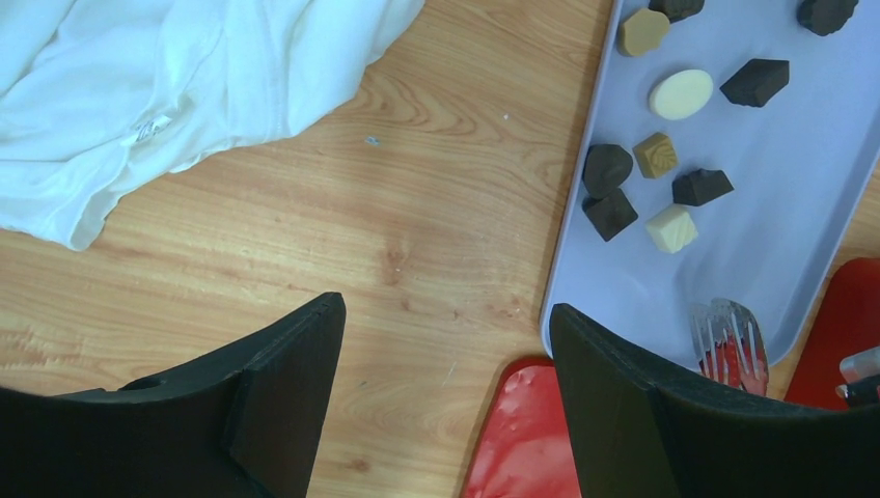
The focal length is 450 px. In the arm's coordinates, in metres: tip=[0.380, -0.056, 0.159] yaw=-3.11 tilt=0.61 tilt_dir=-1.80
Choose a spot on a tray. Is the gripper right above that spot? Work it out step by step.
Tray: at (820, 208)
Going straight down, the gripper lands at: (409, 219)
Error right in the picture ≈ 0.308 m
Error up in the picture ≈ 0.005 m
Picture right, in the arm's axes = (cos(yaw), sin(yaw)) = (cos(-3.11), sin(-3.11)) = (-1.000, -0.032)
Picture up, in the arm's axes = (-sin(yaw), cos(yaw)) = (0.032, -1.000)
Move = error right × picture right + error up × picture up = 0.308 × (-1.000, -0.032) + 0.005 × (0.032, -1.000) = (-0.308, -0.015) m
Target = tip + move = (0.380, -0.056) + (-0.308, -0.015) = (0.072, -0.071) m
Length of the move = √((-0.308)² + (-0.015)²) = 0.308 m
Lined up (within 0.02 m)? 0.308 ≥ 0.02, so no
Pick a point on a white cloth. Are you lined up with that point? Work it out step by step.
White cloth: at (157, 84)
Going straight down, the gripper lands at: (409, 219)
Error right in the picture ≈ -0.117 m
Error up in the picture ≈ 0.075 m
Picture right, in the arm's axes = (cos(yaw), sin(yaw)) = (cos(-3.11), sin(-3.11)) = (-1.000, -0.032)
Picture up, in the arm's axes = (-sin(yaw), cos(yaw)) = (0.032, -1.000)
Move = error right × picture right + error up × picture up = -0.117 × (-1.000, -0.032) + 0.075 × (0.032, -1.000) = (0.119, -0.071) m
Target = tip + move = (0.380, -0.056) + (0.119, -0.071) = (0.499, -0.127) m
Length of the move = √(0.119² + (-0.071)²) = 0.139 m
Lined up (within 0.02 m)? 0.139 ≥ 0.02, so no
